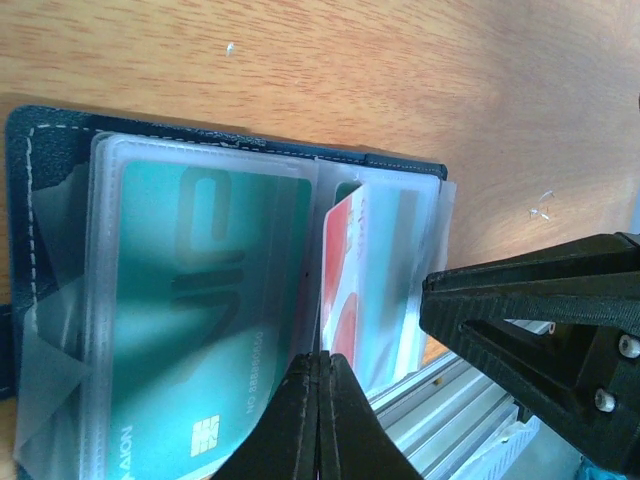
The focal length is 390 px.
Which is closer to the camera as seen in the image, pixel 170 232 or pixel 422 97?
pixel 170 232

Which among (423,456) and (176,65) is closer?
(176,65)

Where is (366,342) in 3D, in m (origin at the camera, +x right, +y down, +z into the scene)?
(0.020, 0.042, 0.155)

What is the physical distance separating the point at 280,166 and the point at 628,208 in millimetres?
577

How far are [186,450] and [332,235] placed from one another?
0.239 feet

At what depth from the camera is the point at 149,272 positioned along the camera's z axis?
0.088 meters

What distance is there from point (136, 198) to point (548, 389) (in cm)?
14.7

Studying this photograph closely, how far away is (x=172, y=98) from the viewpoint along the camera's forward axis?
9.6cm

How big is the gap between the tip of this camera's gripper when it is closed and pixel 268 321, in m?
0.028

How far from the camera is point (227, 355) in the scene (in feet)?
0.360

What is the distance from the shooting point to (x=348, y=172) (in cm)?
12.8

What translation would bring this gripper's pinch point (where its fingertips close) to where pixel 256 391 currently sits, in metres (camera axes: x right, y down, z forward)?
(-0.019, 0.014, 0.025)

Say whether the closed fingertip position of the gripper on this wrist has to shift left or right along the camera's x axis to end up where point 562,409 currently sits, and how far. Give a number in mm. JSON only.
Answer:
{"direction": "right", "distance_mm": 83}

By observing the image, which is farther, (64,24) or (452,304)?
(452,304)

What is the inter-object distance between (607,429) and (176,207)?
0.149 meters

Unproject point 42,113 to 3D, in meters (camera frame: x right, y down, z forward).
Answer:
(-0.054, -0.025, 0.077)

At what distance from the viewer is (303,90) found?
121 mm

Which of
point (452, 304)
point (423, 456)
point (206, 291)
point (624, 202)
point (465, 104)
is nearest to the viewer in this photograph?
point (206, 291)

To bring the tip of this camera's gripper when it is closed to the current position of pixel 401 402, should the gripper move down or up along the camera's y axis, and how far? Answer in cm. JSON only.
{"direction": "down", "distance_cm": 6.5}

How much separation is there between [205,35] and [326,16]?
0.141 ft

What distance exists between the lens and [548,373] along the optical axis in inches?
5.77

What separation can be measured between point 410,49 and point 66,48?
4.66 inches

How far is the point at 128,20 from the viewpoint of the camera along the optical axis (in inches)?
3.37

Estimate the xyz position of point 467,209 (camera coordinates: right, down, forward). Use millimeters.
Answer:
(81, -15, 209)

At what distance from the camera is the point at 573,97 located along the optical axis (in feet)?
0.926

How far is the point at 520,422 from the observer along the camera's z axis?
1.109 ft

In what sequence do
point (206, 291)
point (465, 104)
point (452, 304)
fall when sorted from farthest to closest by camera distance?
point (465, 104) > point (452, 304) > point (206, 291)
